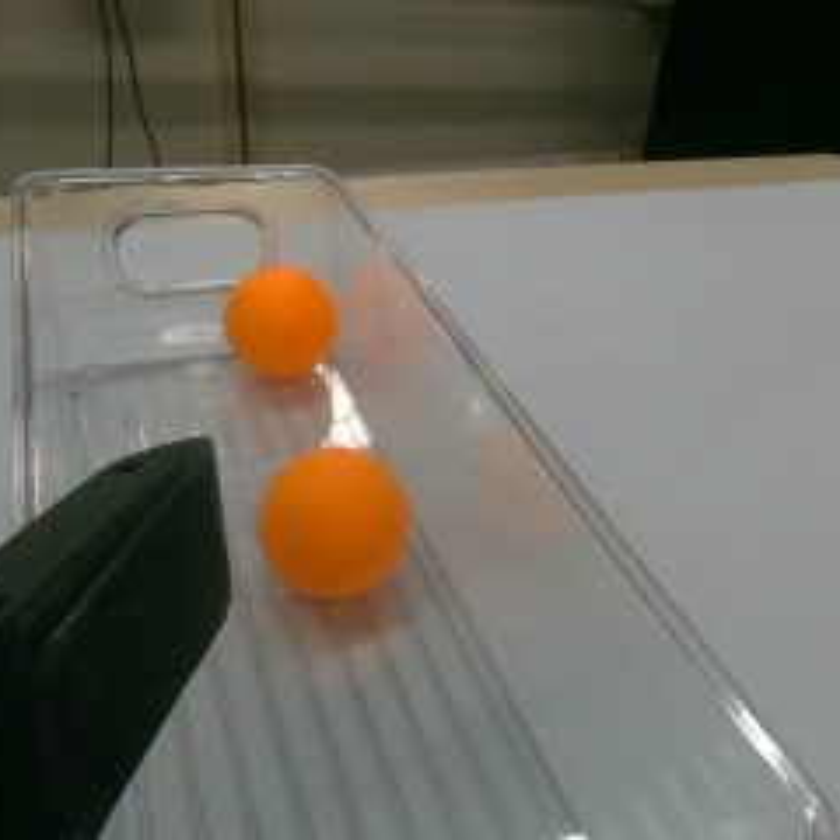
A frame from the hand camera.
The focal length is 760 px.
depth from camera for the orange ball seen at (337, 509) The camera is 19.3 cm from the orange ball seen at (337, 509).
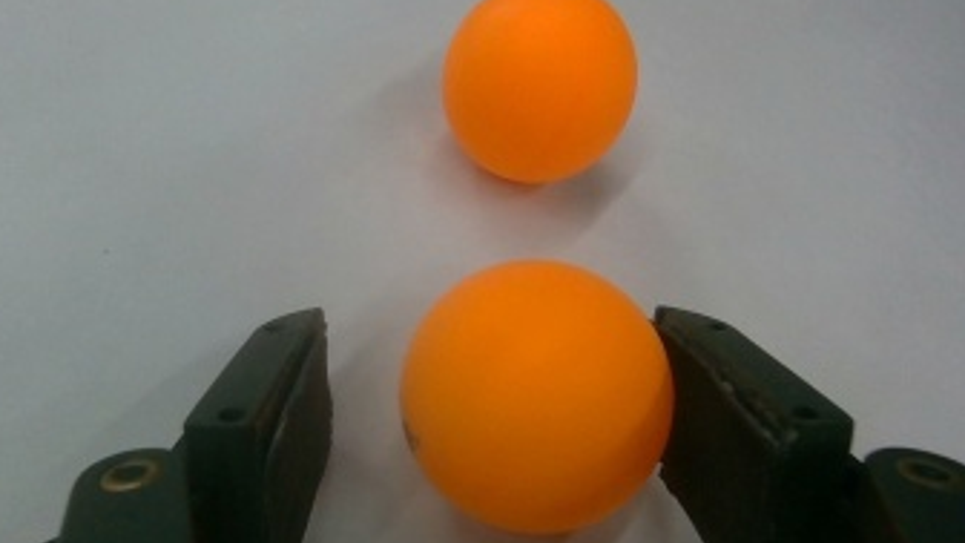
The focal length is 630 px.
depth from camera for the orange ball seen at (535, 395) The camera is 6.9 cm from the orange ball seen at (535, 395).
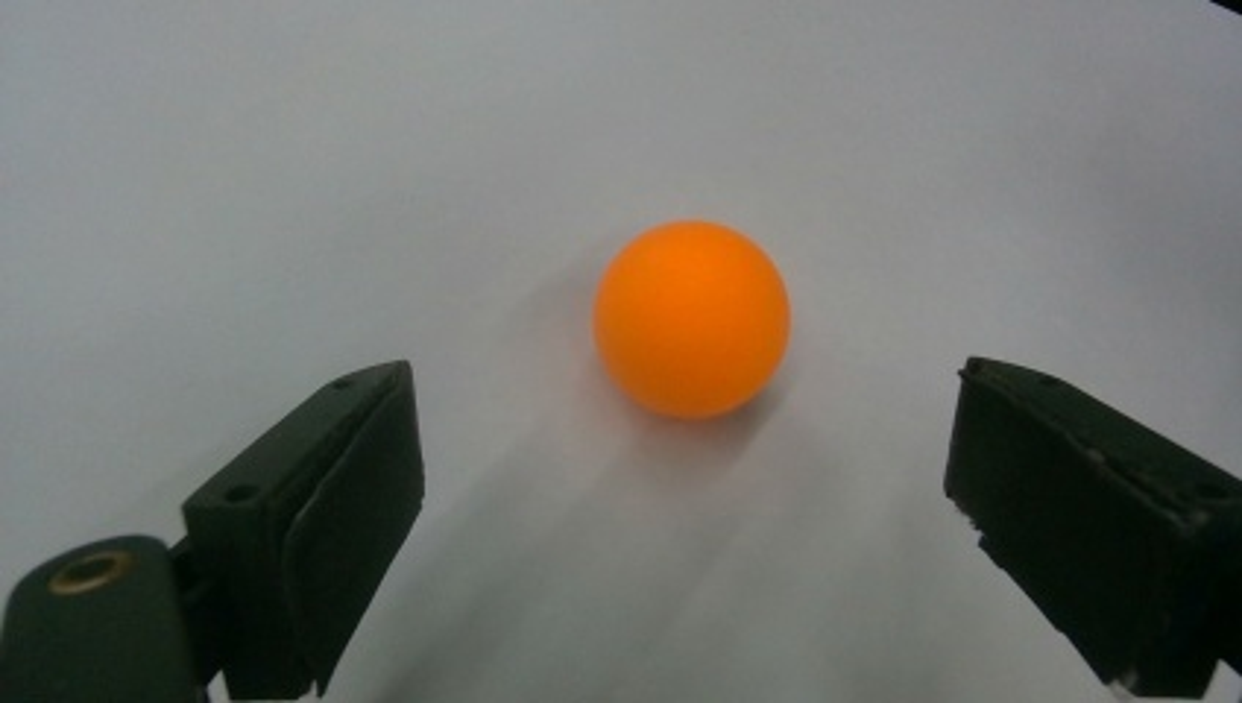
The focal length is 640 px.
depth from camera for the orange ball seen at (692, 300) The camera is 11.4 cm from the orange ball seen at (692, 300).
